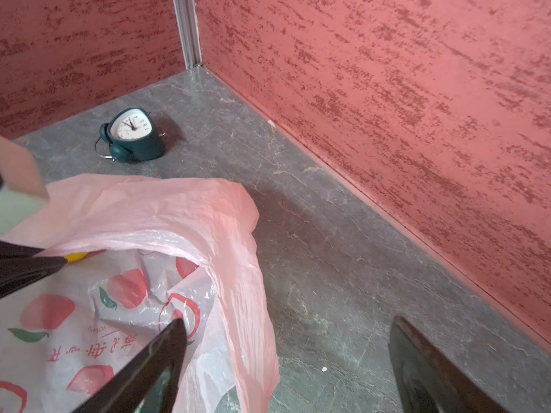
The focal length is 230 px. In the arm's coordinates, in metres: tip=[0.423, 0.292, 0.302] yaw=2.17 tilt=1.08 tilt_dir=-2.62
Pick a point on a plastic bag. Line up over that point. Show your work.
Plastic bag: pixel (52, 340)
Going straight down, the gripper lands at: (252, 361)
Error right in the picture ~ -0.247 m
Error up in the picture ~ 0.020 m
Picture right, in the arm's axes = (cos(yaw), sin(yaw)) = (cos(2.17), sin(2.17)) = (-0.564, 0.826)
Picture up, in the arm's axes = (-sin(yaw), cos(yaw)) = (-0.826, -0.564)
Move = error right * picture right + error up * picture up = -0.247 * (-0.564, 0.826) + 0.020 * (-0.826, -0.564) = (0.123, -0.215) m
Target = tip + move = (0.423, 0.292) + (0.123, -0.215) = (0.546, 0.077) m
Length of the move = sqrt(0.123**2 + (-0.215)**2) = 0.248 m
Lined up to begin with (within 0.02 m)? 0.248 >= 0.02, so no
